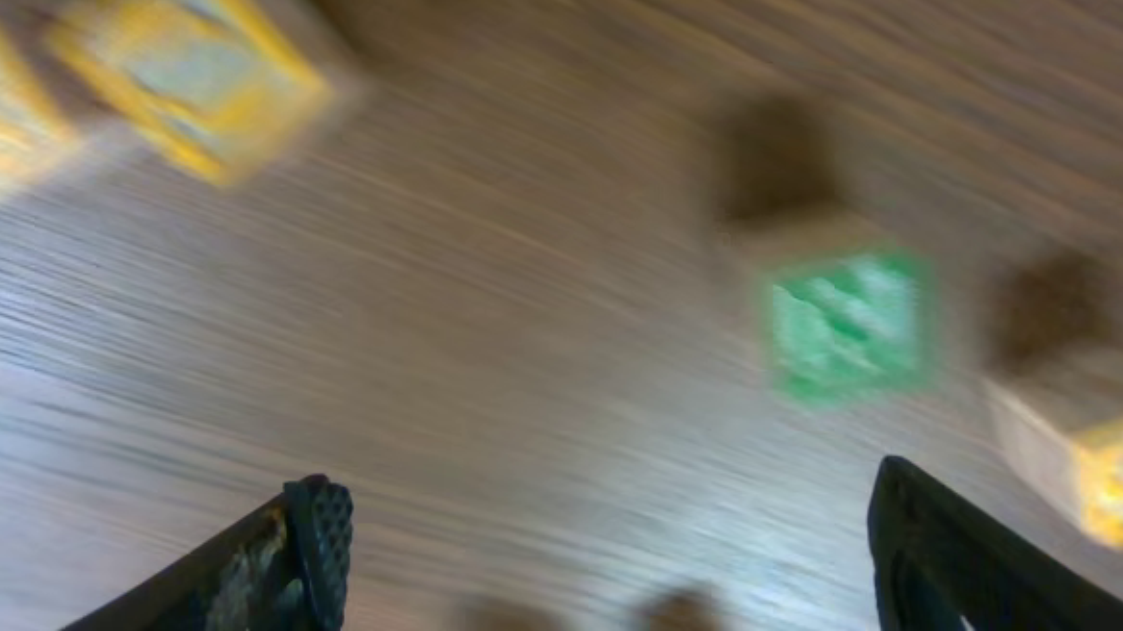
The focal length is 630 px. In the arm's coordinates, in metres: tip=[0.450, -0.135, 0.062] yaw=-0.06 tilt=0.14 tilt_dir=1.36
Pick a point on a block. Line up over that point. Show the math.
Block: at (1098, 418)
Going straight down, the gripper lands at: (581, 334)
Gap right in the picture ≈ 0.121 m
Gap up in the picture ≈ -0.011 m
Picture right, in the arm's axes = (cos(yaw), sin(yaw)) = (cos(-0.06), sin(-0.06)) = (0.998, -0.060)
Picture up, in the arm's axes = (-sin(yaw), cos(yaw)) = (0.060, 0.998)
Move = gap right × picture right + gap up × picture up = 0.121 × (0.998, -0.060) + (-0.011) × (0.060, 0.998) = (0.120, -0.018) m
Goal = tip + move = (0.450, -0.135) + (0.120, -0.018) = (0.570, -0.153) m
Distance to move = √(0.120² + (-0.018)²) = 0.121 m
Lined up before moving (within 0.02 m)? 0.121 ≥ 0.02, so no
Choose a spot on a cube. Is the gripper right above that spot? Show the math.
Cube: at (839, 283)
Going straight down, the gripper lands at: (581, 334)
Gap right in the picture ≈ 0.054 m
Gap up in the picture ≈ 0.022 m
Picture right, in the arm's axes = (cos(yaw), sin(yaw)) = (cos(-0.06), sin(-0.06)) = (0.998, -0.060)
Picture up, in the arm's axes = (-sin(yaw), cos(yaw)) = (0.060, 0.998)
Move = gap right × picture right + gap up × picture up = 0.054 × (0.998, -0.060) + 0.022 × (0.060, 0.998) = (0.055, 0.019) m
Goal = tip + move = (0.450, -0.135) + (0.055, 0.019) = (0.505, -0.116) m
Distance to move = √(0.055² + 0.019²) = 0.058 m
Lined up (within 0.02 m)? 0.058 ≥ 0.02, so no
